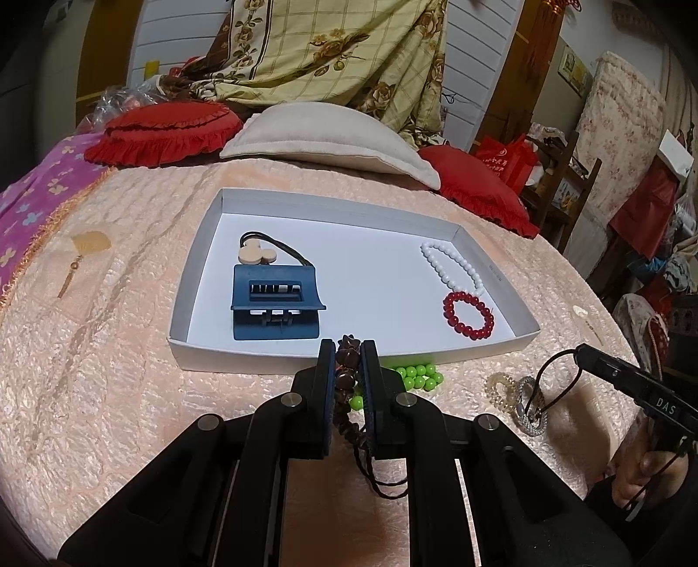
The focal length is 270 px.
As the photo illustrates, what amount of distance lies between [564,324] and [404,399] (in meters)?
0.412

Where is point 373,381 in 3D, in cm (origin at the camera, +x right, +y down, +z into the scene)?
(1.0, 3.3, 8.8)

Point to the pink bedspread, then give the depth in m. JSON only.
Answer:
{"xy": [131, 349], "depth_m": 0.137}

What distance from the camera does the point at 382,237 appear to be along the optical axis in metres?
0.332

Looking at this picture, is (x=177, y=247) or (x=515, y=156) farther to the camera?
(x=515, y=156)

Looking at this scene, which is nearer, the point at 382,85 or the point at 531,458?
the point at 531,458

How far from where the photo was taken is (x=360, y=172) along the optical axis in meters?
0.513

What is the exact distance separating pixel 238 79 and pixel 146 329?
3.248 ft

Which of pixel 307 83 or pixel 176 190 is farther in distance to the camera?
pixel 307 83

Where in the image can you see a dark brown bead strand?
[347,380]

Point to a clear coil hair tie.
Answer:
(500,388)

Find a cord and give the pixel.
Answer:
(255, 255)

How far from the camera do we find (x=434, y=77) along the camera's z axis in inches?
32.01

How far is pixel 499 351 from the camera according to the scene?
0.740 ft

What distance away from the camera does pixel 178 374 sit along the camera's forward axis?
0.142 meters

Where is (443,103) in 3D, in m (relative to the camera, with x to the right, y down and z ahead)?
(0.476, -0.890, 1.021)

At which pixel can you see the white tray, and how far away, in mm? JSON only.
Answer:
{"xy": [306, 201], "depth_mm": 302}

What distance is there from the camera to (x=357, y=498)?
0.117 m

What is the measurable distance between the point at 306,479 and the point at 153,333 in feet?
0.456

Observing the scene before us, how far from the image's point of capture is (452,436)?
0.206 ft

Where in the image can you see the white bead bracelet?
(454, 266)

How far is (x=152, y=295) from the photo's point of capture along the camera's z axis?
17.1 cm

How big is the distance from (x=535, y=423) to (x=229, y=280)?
0.999 feet
